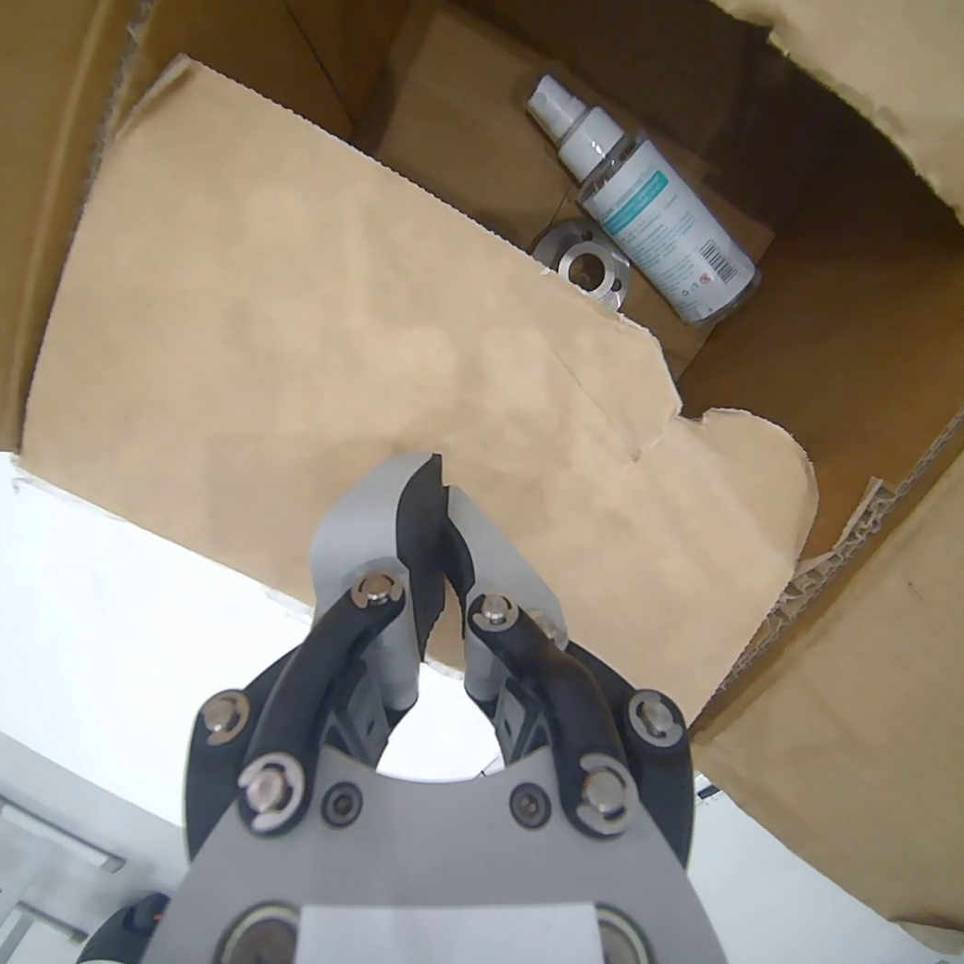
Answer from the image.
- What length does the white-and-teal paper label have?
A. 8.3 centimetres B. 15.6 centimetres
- A
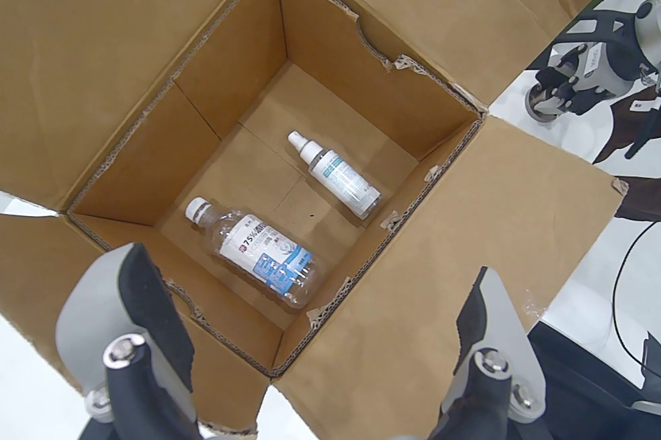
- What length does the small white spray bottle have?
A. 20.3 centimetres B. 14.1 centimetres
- B
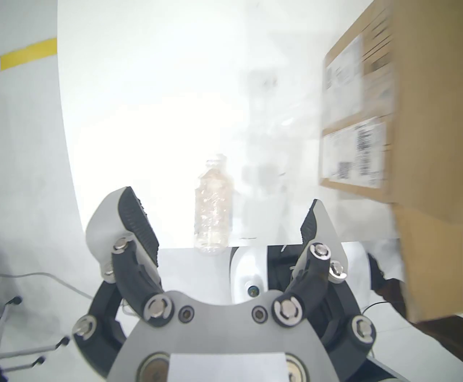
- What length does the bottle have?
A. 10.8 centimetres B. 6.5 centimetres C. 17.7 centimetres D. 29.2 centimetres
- C
